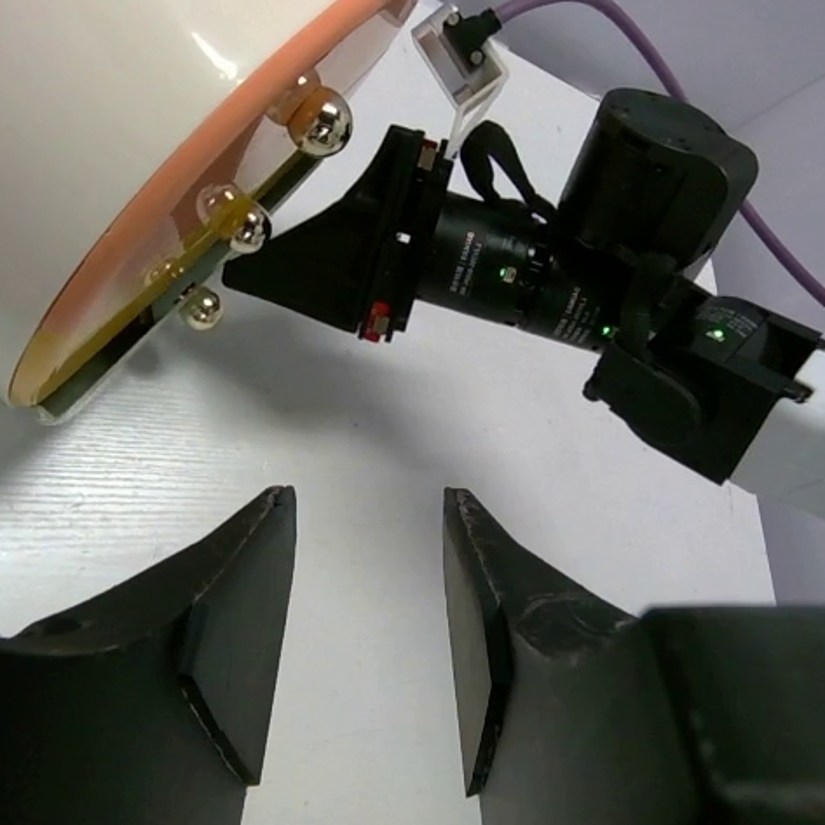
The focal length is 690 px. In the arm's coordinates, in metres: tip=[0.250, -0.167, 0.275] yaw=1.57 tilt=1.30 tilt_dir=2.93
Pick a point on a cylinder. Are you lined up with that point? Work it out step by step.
Cylinder: pixel (4, 157)
Spot straight below the gripper: (79, 594)
Error right in the picture ≈ -0.080 m
Error up in the picture ≈ 0.084 m
Picture right, in the arm's axes = (cos(yaw), sin(yaw)) = (cos(1.57), sin(1.57)) = (0.001, 1.000)
Picture up, in the arm's axes = (-sin(yaw), cos(yaw)) = (-1.000, 0.001)
Move = error right × picture right + error up × picture up = -0.080 × (0.001, 1.000) + 0.084 × (-1.000, 0.001) = (-0.084, -0.080) m
New position = tip + move = (0.250, -0.167) + (-0.084, -0.080) = (0.166, -0.247) m
Distance to move = √((-0.084)² + (-0.080)²) = 0.116 m
Lined up (within 0.02 m)? 0.116 ≥ 0.02, so no
